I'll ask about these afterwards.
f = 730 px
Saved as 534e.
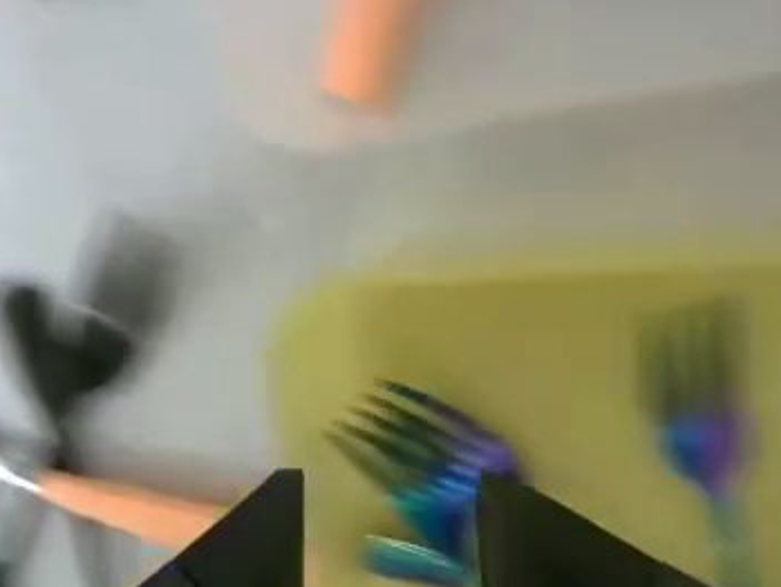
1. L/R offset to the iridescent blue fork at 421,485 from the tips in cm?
right 2.1
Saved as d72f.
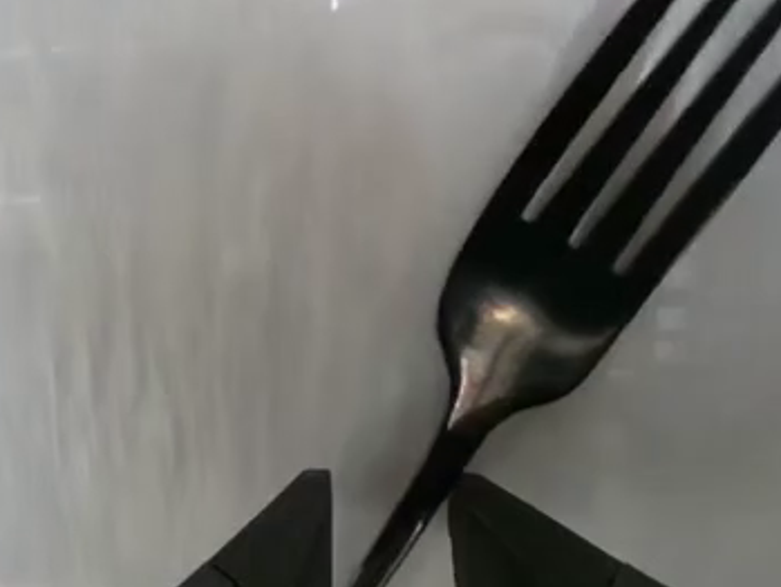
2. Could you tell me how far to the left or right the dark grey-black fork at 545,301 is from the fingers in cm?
right 1.9
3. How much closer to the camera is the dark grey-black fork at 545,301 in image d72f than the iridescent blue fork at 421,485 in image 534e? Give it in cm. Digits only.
14.1
